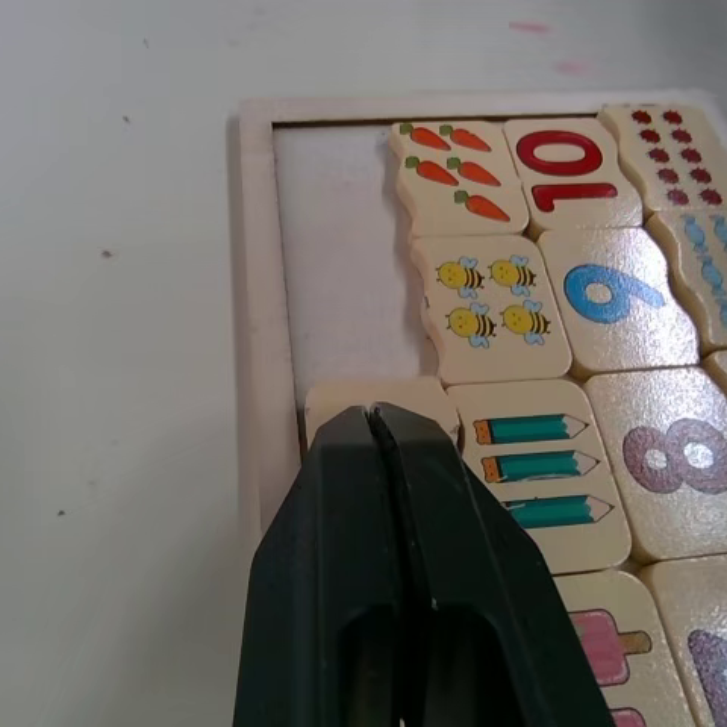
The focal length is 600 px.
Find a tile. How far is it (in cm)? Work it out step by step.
Location: (694, 496)
Endpoints: (657, 370), (710, 553)
Apparent size = sqrt((710 - 657)^2 + (553 - 370)^2) = 191 px
Physical size: about 3.5 cm
Depth = focal length * physical size / apparent size = 600 * 3.5 / 191 = 11.0 cm
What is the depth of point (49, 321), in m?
0.12
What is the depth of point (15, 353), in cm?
11.7
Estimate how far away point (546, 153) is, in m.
0.14
